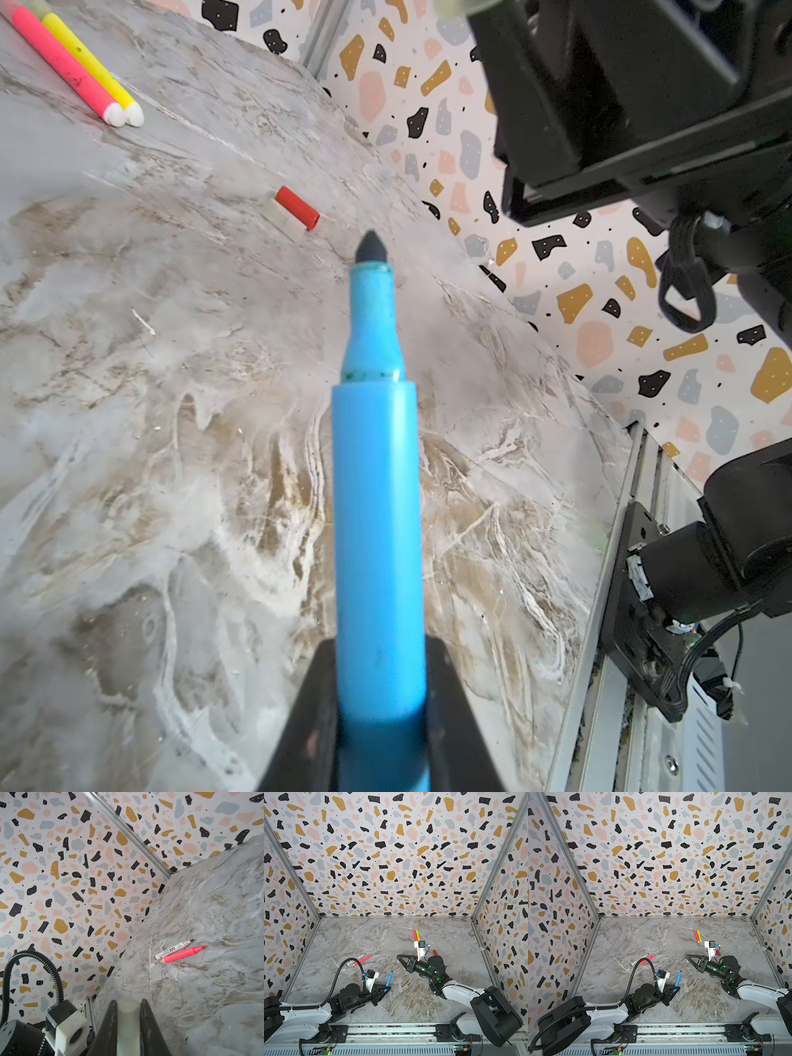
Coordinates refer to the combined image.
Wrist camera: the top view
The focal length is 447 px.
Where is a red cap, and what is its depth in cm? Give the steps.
Pixel: (298, 208)
Opposite edges: (280, 190), (317, 224)
Size in pixels = sqrt((317 - 280)**2 + (224 - 190)**2) = 50 px
Actual size ~ 4.2 cm
Depth = focal length * actual size / size in pixels = 447 * 4.2 / 50 = 37.5 cm
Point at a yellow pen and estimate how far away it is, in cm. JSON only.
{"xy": [90, 63], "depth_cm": 32.5}
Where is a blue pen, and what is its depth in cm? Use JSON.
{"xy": [376, 494], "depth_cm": 6.8}
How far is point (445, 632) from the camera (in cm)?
24.3
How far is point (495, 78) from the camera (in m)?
0.112
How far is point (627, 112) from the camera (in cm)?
10.8
